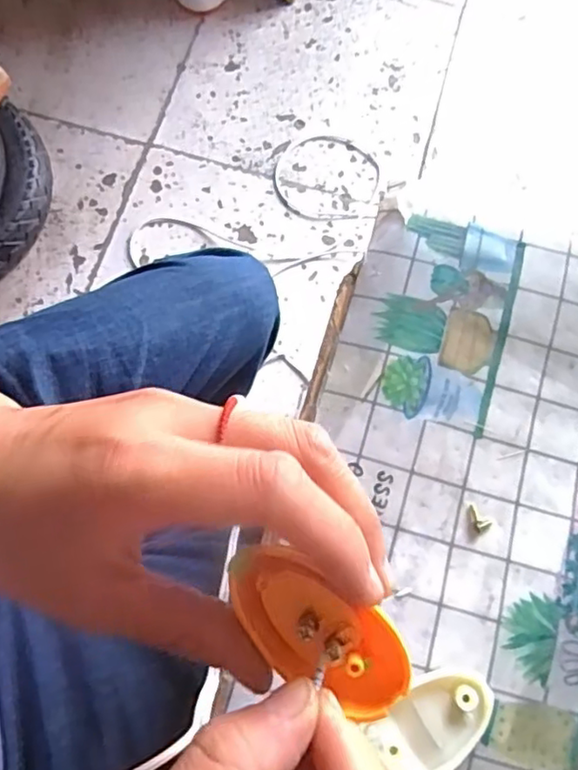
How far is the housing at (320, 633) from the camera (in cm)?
17.4
